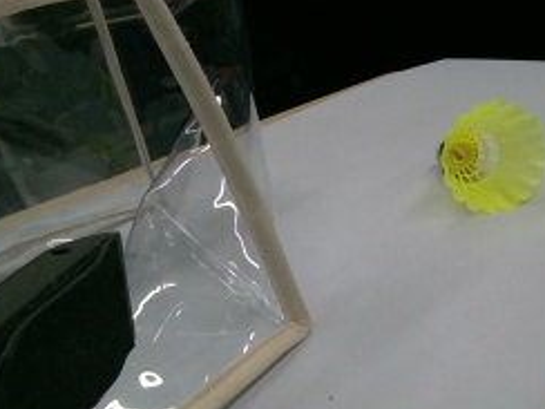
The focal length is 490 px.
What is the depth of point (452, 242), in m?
0.267
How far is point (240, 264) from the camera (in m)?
0.275
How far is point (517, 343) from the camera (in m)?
0.194
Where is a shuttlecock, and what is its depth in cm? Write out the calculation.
Location: (494, 155)
Edges: (478, 106), (511, 206)
Size in the image = sqrt((511 - 478)^2 + (206 - 106)^2) = 105 px
Real size ≈ 6.3 cm
Depth = focal length * real size / size in the image = 490 * 6.3 / 105 = 29.4 cm
